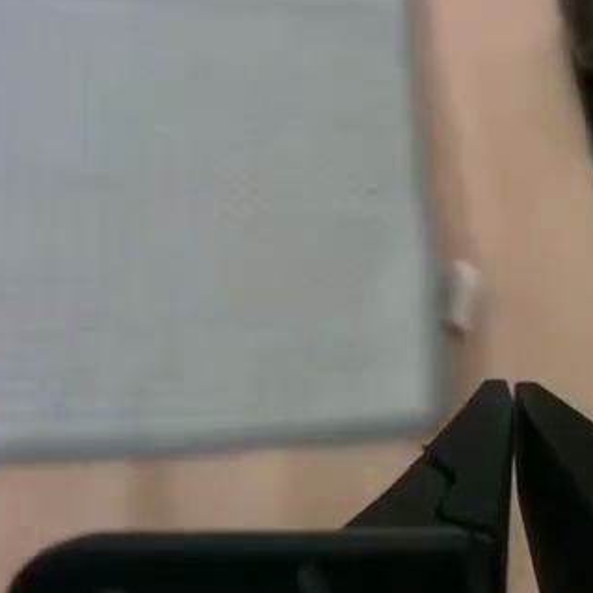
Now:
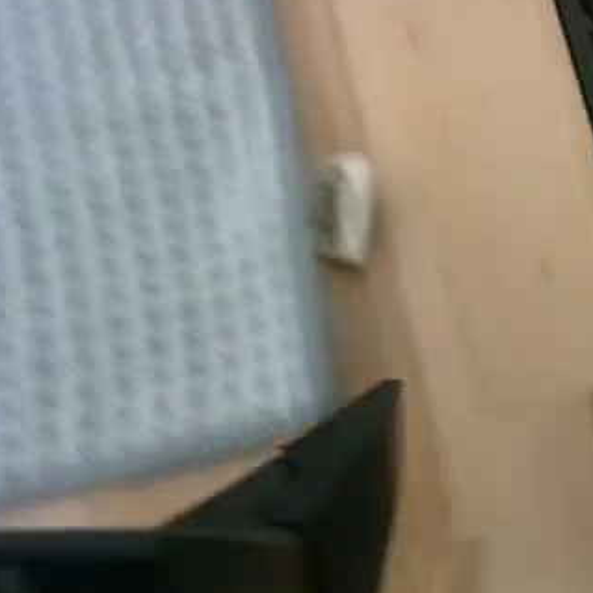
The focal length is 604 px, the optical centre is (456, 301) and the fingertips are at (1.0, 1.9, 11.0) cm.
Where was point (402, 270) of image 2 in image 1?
[490, 344]
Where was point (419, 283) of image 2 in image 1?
[500, 355]
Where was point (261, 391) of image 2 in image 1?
[398, 397]
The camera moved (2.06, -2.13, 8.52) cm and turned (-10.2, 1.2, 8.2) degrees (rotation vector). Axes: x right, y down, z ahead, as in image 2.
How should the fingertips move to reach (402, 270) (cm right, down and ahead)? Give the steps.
Match in image 1: (490, 344)
Lens distortion: small
Without the rotation = (490, 344) rotated by (10.2, -1.2, -8.2) degrees = (476, 232)
Shift in x = 476 - 402 = 74 px
Pixels from centre = 476 - 456 = 20 px
Depth = (focal length · move right - pixels from centre · move ahead) / shift = (604 · 2.06 - 20 · 8.52) / 74 = (1244.24 - 170.4) / 74 = 1073.84 / 74 = 14.5 cm
Right of the camera = (x - centre x) · depth / focal length = (402 - 456) · 14.5 / 604 = -1.3 cm
Down from the camera = (y - centre y) · depth / focal length = (270 - 301) · 14.5 / 604 = -0.7 cm
Offset = (right, down, depth) - fingertips = (-1.3, -0.7, 14.5) - (1.0, 1.9, 11.0) = (-2.3, -2.6, 3.5) cm
If I closed now, would that point be between the fingertips? no
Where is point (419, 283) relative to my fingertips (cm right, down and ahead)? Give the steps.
Match in image 1: (500, 355)
Lens distortion: small
Without the rotation = (500, 355) rotated by (10.2, -1.2, -8.2) degrees = (487, 242)
Shift in x = 487 - 419 = 68 px
Pixels from centre = 487 - 456 = 31 px
Depth = (focal length · move right - pixels from centre · move ahead) / shift = (604 · 2.06 - 31 · 8.52) / 68 = (1244.24 - 264.12) / 68 = 980.12 / 68 = 14.4 cm
Right of the camera = (x - centre x) · depth / focal length = (419 - 456) · 14.4 / 604 = -0.9 cm
Down from the camera = (y - centre y) · depth / focal length = (283 - 301) · 14.4 / 604 = -0.4 cm
Offset = (right, down, depth) - fingertips = (-0.9, -0.4, 14.4) - (1.0, 1.9, 11.0) = (-1.9, -2.3, 3.4) cm
If I closed now, would that point be between the fingertips? no
